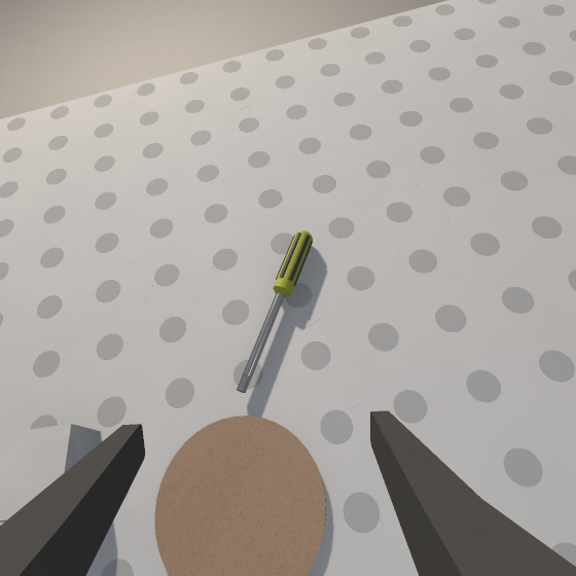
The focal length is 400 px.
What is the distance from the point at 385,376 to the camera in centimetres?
24.5

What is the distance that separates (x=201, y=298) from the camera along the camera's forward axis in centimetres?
28.6

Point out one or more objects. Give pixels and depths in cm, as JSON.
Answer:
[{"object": "block", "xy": [38, 461], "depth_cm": 21.5}, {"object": "coaster", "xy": [241, 503], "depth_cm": 21.9}, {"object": "screwdriver", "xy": [281, 292], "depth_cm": 26.8}]

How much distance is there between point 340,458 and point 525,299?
0.16m

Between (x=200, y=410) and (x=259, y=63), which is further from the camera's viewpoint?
(x=259, y=63)

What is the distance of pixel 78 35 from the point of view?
2080 mm

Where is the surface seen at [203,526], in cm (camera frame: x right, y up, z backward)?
(-4.6, -12.9, -21.6)

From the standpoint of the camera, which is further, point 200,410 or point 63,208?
point 63,208

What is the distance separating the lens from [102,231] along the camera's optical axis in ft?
1.07

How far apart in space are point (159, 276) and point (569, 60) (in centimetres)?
40.2

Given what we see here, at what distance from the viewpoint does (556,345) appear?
242 mm

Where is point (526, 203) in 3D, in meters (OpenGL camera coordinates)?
(0.175, 0.062, -0.291)

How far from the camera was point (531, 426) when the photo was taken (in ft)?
0.73

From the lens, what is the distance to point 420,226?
292 mm

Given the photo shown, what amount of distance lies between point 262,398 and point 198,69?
34.6 centimetres

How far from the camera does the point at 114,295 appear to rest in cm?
29.5

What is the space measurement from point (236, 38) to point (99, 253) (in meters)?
1.98

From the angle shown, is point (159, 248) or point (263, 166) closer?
point (159, 248)
